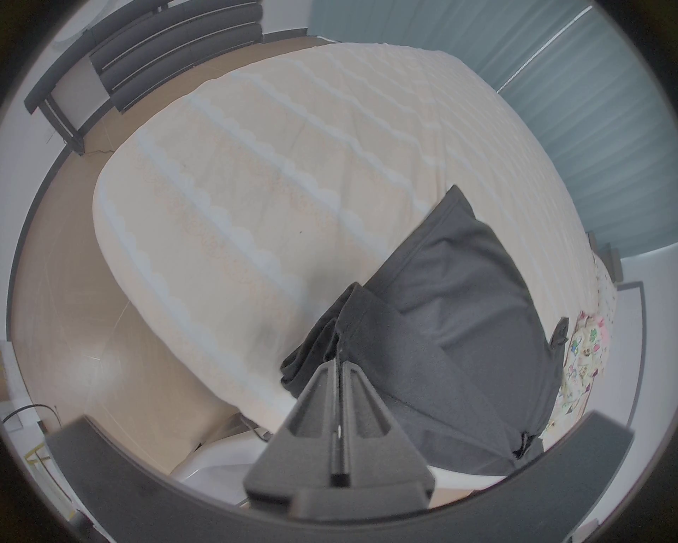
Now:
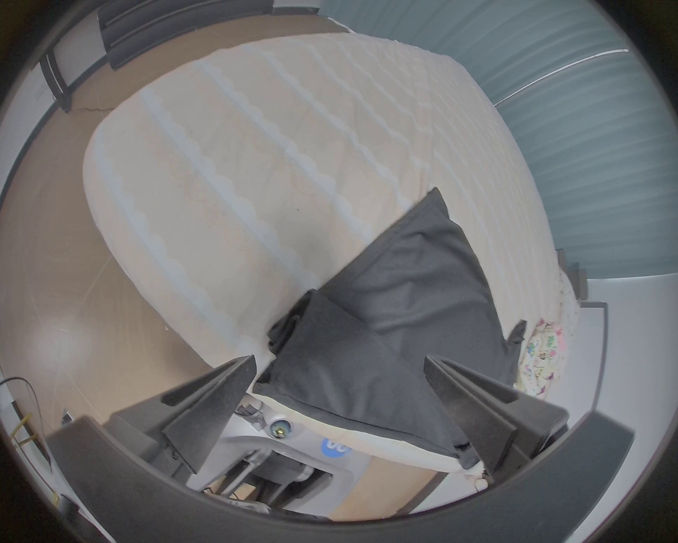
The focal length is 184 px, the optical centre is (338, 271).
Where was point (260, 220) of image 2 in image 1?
[260, 248]
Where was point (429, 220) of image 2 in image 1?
[453, 222]
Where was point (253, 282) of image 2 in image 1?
[258, 316]
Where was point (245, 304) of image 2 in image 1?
[252, 341]
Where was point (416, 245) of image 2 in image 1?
[441, 254]
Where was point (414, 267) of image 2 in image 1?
[441, 280]
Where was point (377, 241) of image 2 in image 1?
[395, 256]
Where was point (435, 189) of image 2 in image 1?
[455, 187]
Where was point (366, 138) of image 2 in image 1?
[368, 143]
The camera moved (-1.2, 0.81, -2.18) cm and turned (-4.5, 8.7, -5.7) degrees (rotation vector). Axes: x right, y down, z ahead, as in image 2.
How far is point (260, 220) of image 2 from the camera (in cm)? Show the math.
Match in image 1: (260, 248)
Lens distortion: small
Without the rotation = (260, 248) rotated by (4.5, -8.7, 5.7) degrees = (227, 221)
Shift in x = 227 − 260 = -33 px
Pixels from centre = 227 − 338 = -111 px
Depth = (focal length × move right − pixels from centre × move ahead) / shift = (184 × (-1.2) − (-111) × (-2.18)) / (-33) = (-220.8 − 241.98) / (-33) = -462.78 / (-33) = 14.0 cm
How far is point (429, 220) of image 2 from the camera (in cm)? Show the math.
Match in image 1: (453, 222)
Lens distortion: too large to triangulate
Depth by eye ≈ 21.0 cm
